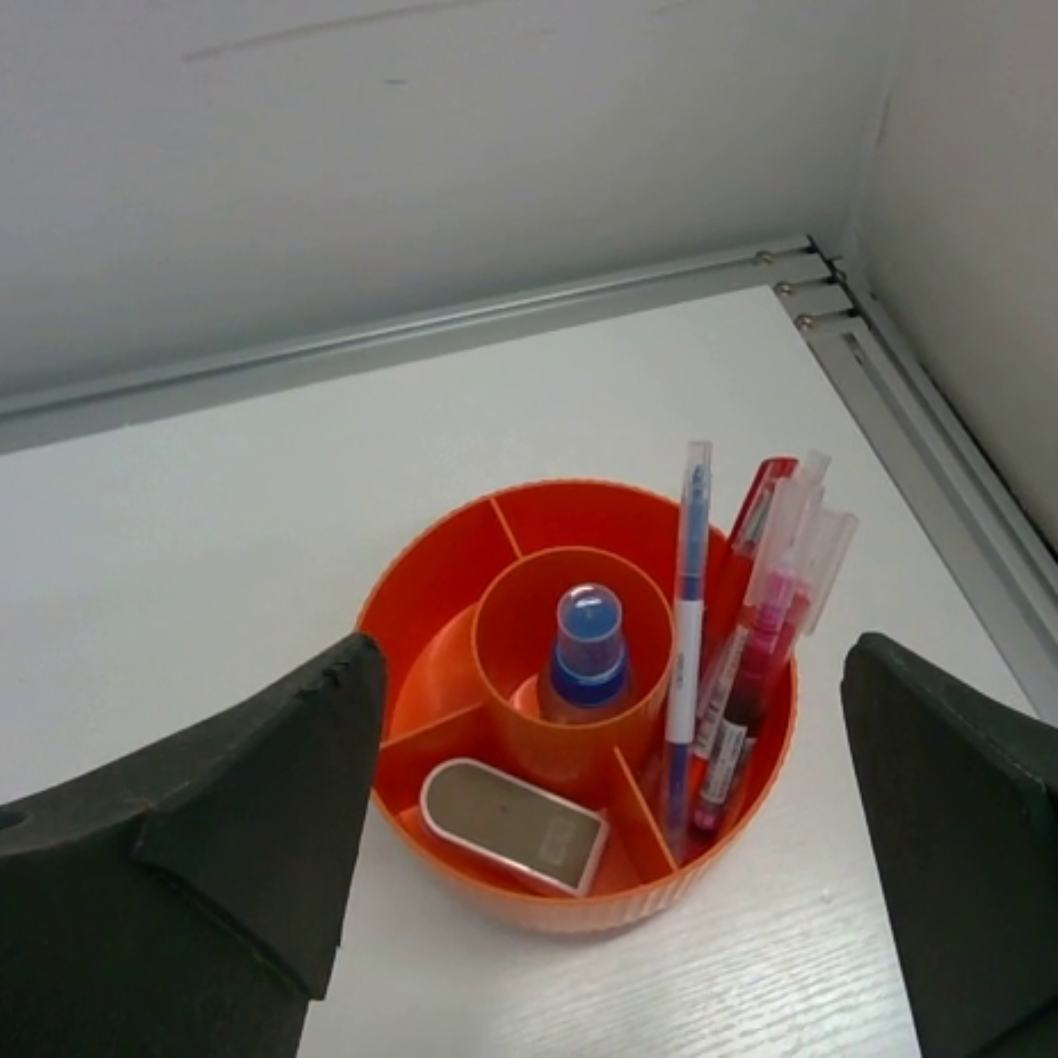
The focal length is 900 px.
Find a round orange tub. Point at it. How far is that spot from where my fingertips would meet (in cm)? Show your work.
Where the fingertips would meet: pixel (613, 657), depth ≈ 14.9 cm
Round orange tub: pixel (494, 531), depth ≈ 33.2 cm
Ahead = object depth - fingertip depth = 33.2 - 14.9 = 18.3 cm
Right of the fingertips ≈ -4.6 cm
Down from the fingertips ≈ -1.8 cm
Distance = sqrt(ahead^2 + right^2 + down^2) = sqrt(18.3^2 + (-4.6)^2 + (-1.8)^2) = 19.0 cm
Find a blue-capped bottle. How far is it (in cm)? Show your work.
Position in the image: (586, 682)
Opposite edges: (554, 653), (627, 653)
Apparent size = 627 - 554 = 73 px
True size ≈ 2.1 cm
Distance = focal length * true size / apparent size = 900 * 2.1 / 73 = 25.9 cm
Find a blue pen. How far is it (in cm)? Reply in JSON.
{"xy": [698, 458], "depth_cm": 30.3}
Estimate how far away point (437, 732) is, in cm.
28.4
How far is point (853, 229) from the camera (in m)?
0.600
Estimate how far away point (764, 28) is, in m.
0.474
